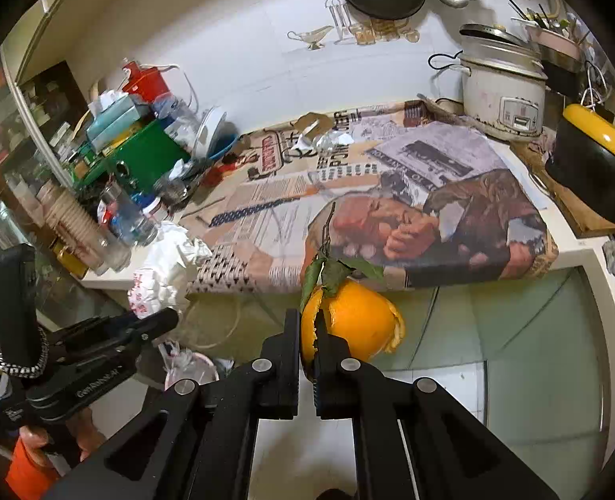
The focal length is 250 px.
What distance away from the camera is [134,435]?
0.130ft

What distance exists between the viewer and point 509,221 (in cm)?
27.9

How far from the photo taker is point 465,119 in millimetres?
463

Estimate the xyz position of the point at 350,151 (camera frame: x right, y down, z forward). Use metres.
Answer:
(0.099, -0.224, 0.521)

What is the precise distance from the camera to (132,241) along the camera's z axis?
1.759 feet

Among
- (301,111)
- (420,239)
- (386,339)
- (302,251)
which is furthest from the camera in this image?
(301,111)

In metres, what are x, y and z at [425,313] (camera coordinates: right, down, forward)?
(0.223, 0.118, 0.411)

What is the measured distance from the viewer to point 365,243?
335 mm

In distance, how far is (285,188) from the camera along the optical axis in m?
0.487

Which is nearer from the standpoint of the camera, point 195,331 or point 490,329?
point 490,329

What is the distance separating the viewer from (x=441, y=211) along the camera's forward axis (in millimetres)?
332

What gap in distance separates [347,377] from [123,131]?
2.659 ft

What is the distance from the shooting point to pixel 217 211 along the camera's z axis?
51.2cm

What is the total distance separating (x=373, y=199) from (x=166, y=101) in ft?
2.114

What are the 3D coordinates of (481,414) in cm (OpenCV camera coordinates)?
(67.0, 61.3, 59.0)

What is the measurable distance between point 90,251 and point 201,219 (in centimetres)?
37.2

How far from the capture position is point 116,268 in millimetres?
500

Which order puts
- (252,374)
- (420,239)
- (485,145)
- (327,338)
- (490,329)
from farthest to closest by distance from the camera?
(490,329)
(485,145)
(420,239)
(327,338)
(252,374)

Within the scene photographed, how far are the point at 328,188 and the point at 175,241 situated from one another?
0.312 metres

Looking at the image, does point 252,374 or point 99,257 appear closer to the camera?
point 252,374

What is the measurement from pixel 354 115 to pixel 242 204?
0.430 m

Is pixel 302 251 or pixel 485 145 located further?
pixel 485 145

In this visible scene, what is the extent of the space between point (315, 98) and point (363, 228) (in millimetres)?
506
